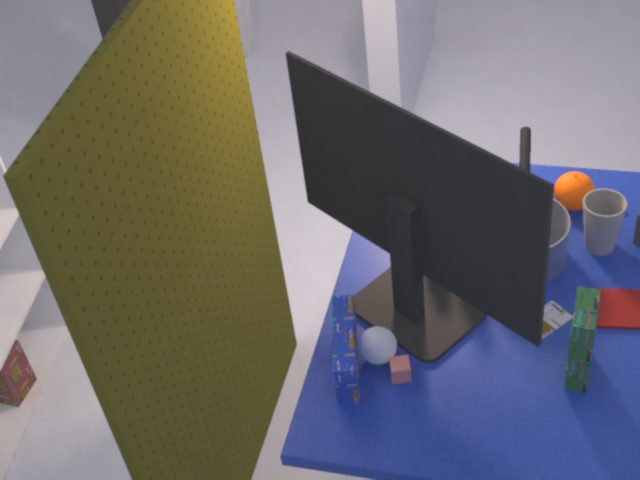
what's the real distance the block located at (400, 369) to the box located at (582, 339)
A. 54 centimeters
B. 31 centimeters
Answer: B. 31 centimeters
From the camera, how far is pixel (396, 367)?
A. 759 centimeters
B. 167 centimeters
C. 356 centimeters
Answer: B. 167 centimeters
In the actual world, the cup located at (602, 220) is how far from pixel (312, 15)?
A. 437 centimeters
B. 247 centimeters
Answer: B. 247 centimeters
